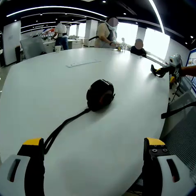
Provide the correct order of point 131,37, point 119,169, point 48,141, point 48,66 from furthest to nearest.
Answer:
point 131,37
point 48,66
point 48,141
point 119,169

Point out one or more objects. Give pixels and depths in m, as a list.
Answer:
- tape measure (100, 95): 0.227 m

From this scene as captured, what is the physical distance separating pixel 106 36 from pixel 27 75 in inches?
64.54

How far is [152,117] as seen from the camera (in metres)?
0.286

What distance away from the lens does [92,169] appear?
0.146 metres

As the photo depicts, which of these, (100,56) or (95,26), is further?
(95,26)

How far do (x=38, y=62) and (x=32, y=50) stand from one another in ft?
1.744

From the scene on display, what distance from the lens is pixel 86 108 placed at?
0.898 ft

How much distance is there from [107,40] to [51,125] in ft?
5.575

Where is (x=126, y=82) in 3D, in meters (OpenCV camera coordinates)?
(0.163, -0.089, 0.464)

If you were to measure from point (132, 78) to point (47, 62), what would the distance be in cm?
66.0

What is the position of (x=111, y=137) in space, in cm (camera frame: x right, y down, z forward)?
(3.6, 10.8, 21.5)

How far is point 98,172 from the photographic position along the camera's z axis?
14.1 cm

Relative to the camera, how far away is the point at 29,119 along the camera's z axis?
0.671ft

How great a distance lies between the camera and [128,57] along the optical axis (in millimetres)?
1101

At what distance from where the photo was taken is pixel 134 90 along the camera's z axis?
1.349ft

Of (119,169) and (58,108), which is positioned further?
(58,108)

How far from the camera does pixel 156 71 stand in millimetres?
665
